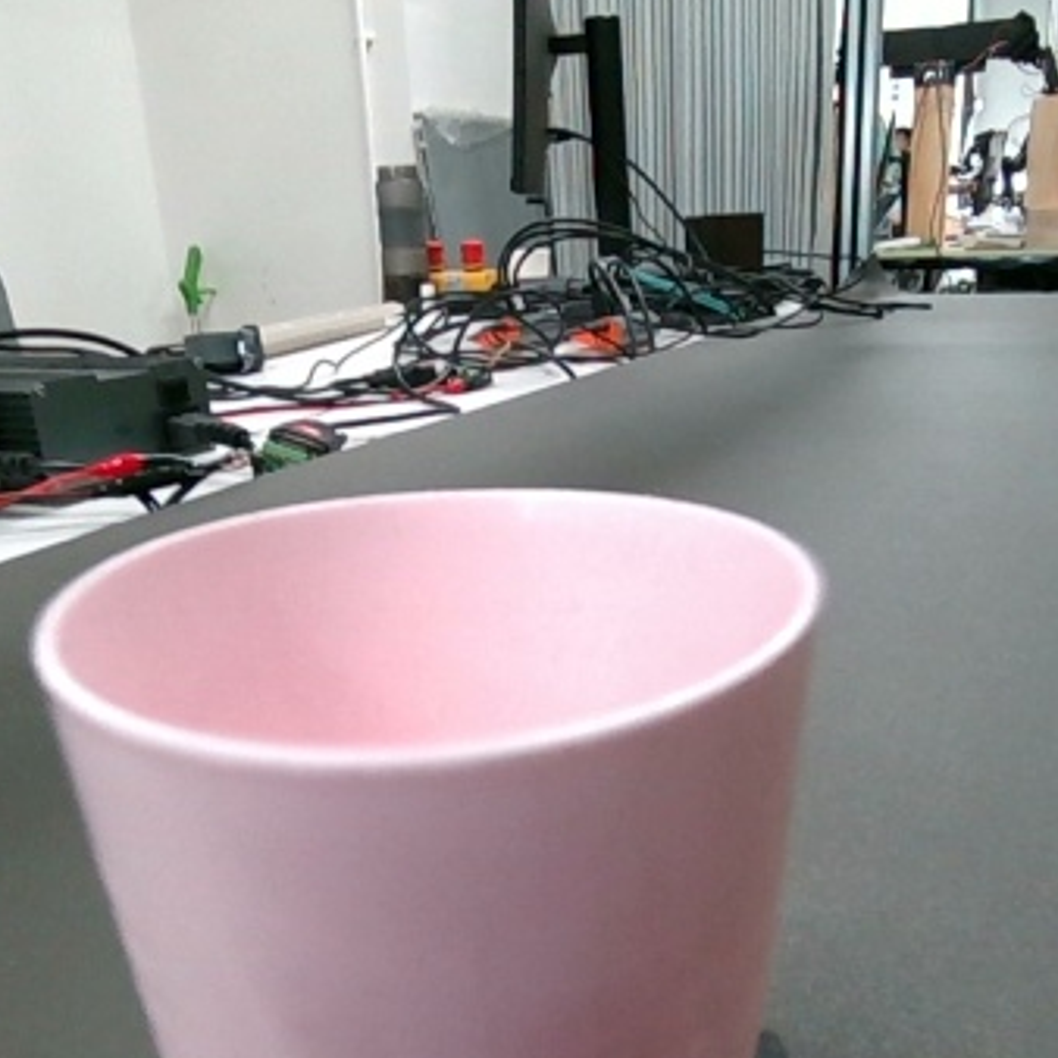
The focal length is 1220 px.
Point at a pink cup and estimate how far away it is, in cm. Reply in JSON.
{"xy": [430, 765], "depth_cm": 7.9}
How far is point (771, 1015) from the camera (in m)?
0.184
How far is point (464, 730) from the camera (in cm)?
14.8
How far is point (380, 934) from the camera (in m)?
0.086
